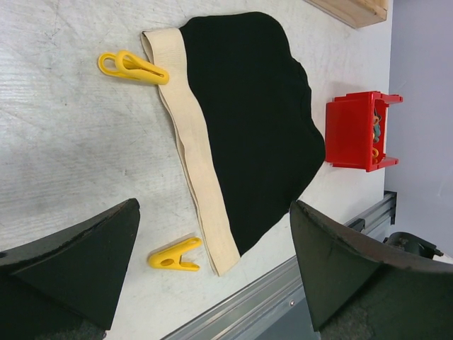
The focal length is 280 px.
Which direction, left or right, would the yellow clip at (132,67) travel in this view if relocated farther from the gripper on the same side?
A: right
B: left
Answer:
B
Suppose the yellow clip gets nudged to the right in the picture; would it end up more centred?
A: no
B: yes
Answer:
B
